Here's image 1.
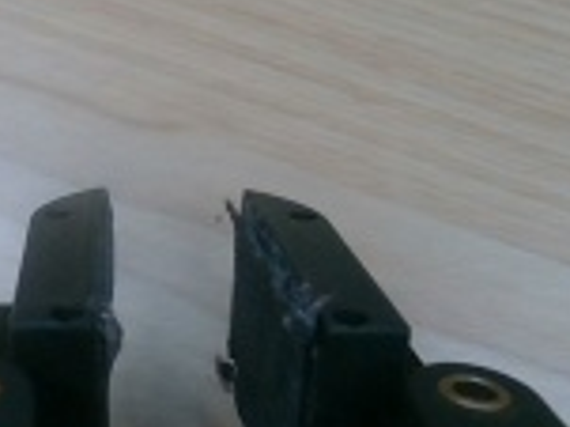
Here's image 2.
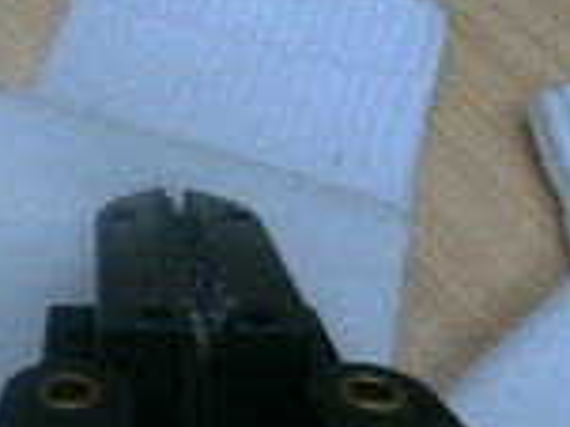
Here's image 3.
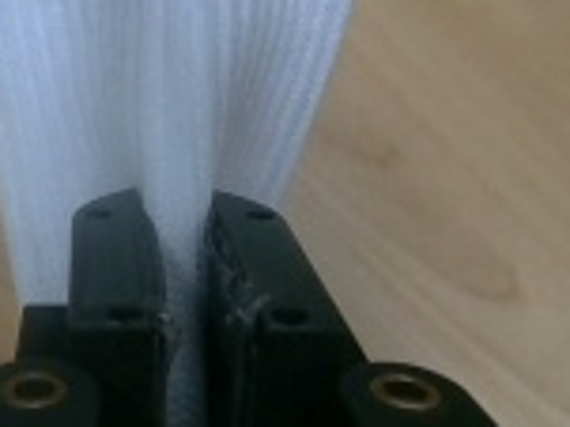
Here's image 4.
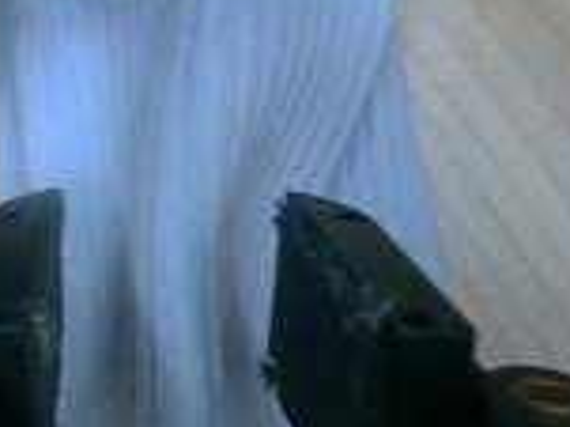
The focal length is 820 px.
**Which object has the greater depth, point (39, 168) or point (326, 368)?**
point (39, 168)

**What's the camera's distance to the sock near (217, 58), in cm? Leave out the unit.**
10.5

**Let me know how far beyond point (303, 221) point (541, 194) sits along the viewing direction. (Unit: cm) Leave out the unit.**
5.7

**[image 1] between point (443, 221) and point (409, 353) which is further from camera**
point (443, 221)

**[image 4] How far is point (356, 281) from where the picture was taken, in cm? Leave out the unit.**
8.0

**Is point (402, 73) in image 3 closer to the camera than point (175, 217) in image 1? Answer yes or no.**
no

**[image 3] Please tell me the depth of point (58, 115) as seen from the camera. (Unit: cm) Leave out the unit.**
11.9

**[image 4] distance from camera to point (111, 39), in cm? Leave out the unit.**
12.5

